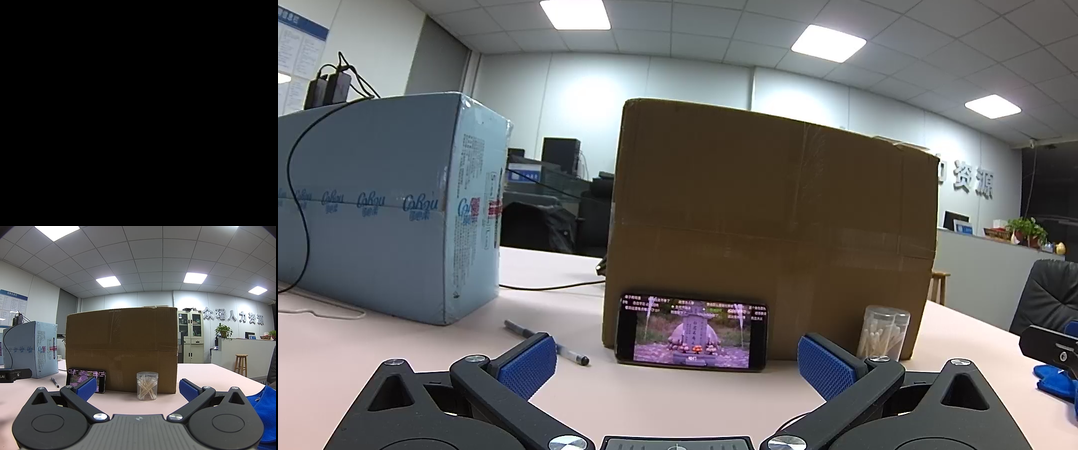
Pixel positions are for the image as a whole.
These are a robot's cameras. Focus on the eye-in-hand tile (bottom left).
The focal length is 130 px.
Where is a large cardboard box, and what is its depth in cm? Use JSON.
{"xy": [120, 350], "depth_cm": 41.9}
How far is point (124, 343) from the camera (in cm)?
41.7
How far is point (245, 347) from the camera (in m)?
2.123
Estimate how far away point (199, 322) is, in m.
3.490
